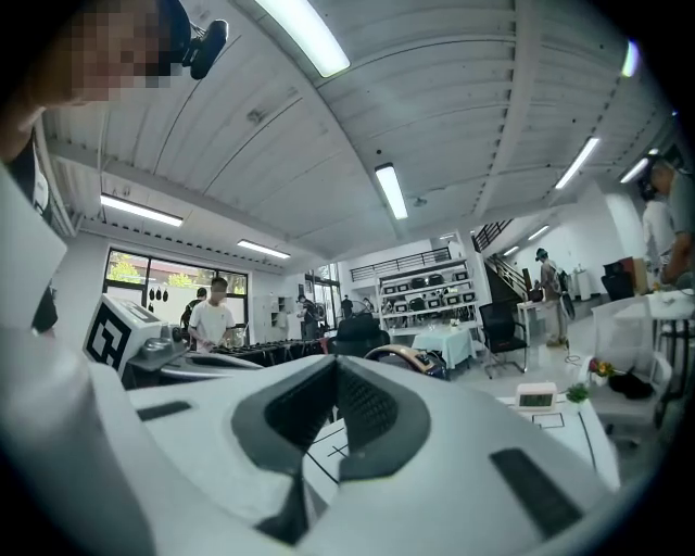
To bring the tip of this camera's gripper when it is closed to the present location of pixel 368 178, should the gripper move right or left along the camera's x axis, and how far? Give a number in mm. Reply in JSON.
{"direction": "right", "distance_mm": 363}

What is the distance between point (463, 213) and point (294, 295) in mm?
4942

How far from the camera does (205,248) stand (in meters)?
3.172

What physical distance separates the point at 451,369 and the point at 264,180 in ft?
12.469

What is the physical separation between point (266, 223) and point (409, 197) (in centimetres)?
251.0

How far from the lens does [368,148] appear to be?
1532 mm

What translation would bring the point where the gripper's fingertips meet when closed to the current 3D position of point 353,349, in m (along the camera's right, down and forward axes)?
(0.120, 0.501, 1.097)

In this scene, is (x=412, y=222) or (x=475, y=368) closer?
(x=475, y=368)

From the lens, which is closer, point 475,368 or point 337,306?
point 475,368

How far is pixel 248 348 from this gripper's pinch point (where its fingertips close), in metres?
1.851

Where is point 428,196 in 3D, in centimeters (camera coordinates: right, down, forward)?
(150.1, -136.4, 238.7)

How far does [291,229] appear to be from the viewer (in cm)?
307.4

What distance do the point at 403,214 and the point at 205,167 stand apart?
267.2 cm

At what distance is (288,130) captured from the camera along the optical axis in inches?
48.10

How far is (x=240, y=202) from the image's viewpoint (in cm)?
208.2

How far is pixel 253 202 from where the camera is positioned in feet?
7.038

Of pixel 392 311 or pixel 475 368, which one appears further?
pixel 392 311

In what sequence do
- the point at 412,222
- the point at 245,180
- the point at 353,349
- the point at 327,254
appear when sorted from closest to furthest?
1. the point at 353,349
2. the point at 245,180
3. the point at 412,222
4. the point at 327,254

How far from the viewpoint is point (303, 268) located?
4.603m

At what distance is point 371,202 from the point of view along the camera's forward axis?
249.8 centimetres

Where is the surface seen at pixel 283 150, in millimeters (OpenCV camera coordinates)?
(-577, -1340, 1431)

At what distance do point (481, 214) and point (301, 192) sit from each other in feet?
11.498

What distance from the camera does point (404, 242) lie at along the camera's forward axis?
3.650 meters

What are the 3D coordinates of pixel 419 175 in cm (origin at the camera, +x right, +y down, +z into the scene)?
(113.2, -142.8, 194.4)

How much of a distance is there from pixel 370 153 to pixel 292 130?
0.891 m

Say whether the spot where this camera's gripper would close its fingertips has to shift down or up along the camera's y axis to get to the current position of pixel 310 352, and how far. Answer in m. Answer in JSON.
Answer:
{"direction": "down", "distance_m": 0.931}

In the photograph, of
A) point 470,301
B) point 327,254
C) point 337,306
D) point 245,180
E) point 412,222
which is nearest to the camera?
point 245,180
